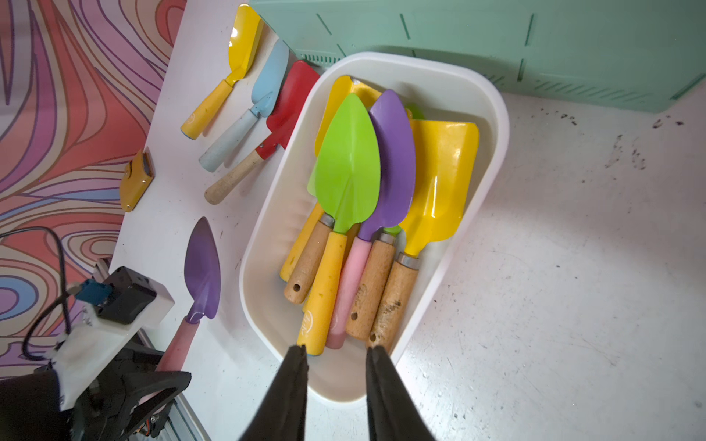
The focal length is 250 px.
Which is the far one, the storage box located at (x=500, y=126) or the spot at (x=117, y=392)? Reply in plain English. Given the storage box located at (x=500, y=126) and the spot at (x=117, y=392), the farther one from the lens is the spot at (x=117, y=392).
How distant is the storage box located at (x=500, y=126) from the spot at (x=405, y=119)? Reply in plain English. The distance of the spot at (x=405, y=119) from the storage box located at (x=500, y=126) is about 6.2 cm.
9 cm — is the spot at (x=405, y=119) closer than that to the camera? (Y/N) N
For this photo, is the spot at (x=245, y=77) or the spot at (x=599, y=25) closer to the camera? Reply in plain English. Of the spot at (x=599, y=25) and the spot at (x=245, y=77), the one nearer the lens is the spot at (x=599, y=25).
